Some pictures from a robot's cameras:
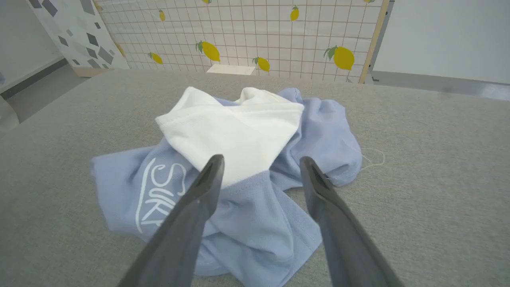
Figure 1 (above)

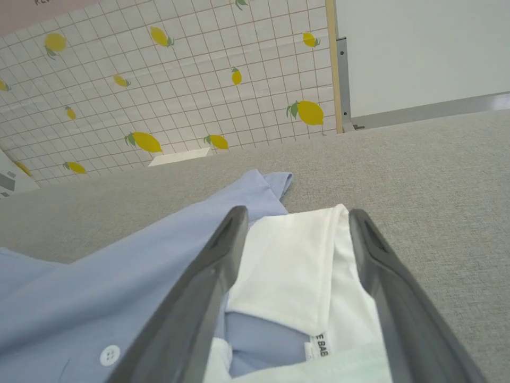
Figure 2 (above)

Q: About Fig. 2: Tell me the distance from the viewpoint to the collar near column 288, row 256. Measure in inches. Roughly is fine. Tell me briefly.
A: Roughly 7 in.
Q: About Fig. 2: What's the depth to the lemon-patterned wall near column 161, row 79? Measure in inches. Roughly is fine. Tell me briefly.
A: That's 34 in.
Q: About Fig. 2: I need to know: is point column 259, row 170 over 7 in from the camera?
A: yes
